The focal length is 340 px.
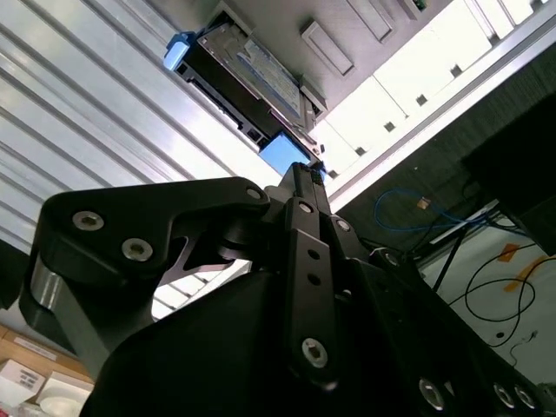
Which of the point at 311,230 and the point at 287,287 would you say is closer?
the point at 287,287

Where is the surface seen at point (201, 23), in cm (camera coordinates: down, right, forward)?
(-16.8, -7.0, 31.3)

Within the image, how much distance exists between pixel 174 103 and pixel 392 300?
32.9cm

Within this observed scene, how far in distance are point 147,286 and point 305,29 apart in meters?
0.289

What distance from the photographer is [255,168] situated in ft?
1.294

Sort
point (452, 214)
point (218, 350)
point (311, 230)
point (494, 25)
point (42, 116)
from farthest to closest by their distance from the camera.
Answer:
1. point (452, 214)
2. point (42, 116)
3. point (494, 25)
4. point (311, 230)
5. point (218, 350)

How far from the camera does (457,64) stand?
0.330m

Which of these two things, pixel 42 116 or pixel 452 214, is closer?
pixel 42 116

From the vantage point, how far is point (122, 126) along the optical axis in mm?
370

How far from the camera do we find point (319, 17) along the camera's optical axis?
0.991 ft

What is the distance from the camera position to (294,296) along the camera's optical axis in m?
0.076

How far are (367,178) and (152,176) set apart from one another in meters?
0.250

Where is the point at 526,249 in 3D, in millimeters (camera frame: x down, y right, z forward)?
(164, 945, 1292)

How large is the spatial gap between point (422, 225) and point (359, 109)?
1.201m

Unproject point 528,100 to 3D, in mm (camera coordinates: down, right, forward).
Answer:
(-357, 843, 1140)

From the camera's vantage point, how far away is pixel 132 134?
375mm

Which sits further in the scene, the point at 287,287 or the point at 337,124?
the point at 337,124

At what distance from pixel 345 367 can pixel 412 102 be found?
0.339m

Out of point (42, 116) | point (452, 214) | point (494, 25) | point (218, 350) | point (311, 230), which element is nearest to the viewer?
point (218, 350)

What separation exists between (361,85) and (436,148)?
1031 mm

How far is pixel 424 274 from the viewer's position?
138.3 centimetres

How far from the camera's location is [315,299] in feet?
0.258

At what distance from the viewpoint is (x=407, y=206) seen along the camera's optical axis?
1378 mm
